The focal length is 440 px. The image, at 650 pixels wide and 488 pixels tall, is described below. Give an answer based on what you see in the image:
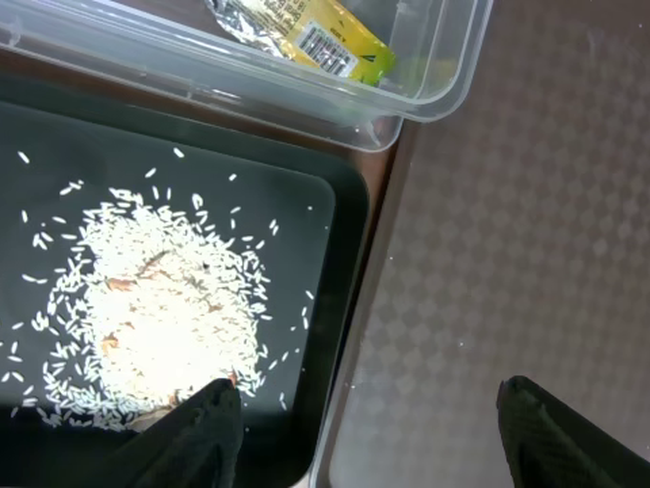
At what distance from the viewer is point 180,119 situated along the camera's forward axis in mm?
241

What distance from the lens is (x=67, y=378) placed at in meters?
0.254

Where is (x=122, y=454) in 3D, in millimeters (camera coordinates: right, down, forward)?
(-28, 30, 64)

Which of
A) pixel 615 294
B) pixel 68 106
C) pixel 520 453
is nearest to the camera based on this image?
pixel 520 453

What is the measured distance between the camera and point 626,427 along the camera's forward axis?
12.99 inches

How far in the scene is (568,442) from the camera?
0.063 m

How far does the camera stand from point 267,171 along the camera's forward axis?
261 millimetres

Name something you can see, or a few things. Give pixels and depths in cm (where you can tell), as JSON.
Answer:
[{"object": "clear tub", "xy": [377, 129]}, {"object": "yellow-green wrapper", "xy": [309, 33], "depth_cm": 23.3}]

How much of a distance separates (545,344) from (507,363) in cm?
3.3

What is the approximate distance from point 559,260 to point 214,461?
291 millimetres

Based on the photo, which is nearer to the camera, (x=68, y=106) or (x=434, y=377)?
(x=68, y=106)

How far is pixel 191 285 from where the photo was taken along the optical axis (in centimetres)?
25.8

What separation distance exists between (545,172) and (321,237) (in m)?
0.163

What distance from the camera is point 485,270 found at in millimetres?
293

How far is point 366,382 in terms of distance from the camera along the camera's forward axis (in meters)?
0.286

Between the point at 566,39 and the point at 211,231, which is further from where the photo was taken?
the point at 566,39

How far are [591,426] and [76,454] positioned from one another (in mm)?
264

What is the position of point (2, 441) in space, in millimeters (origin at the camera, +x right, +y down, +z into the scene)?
(-168, 103, 245)
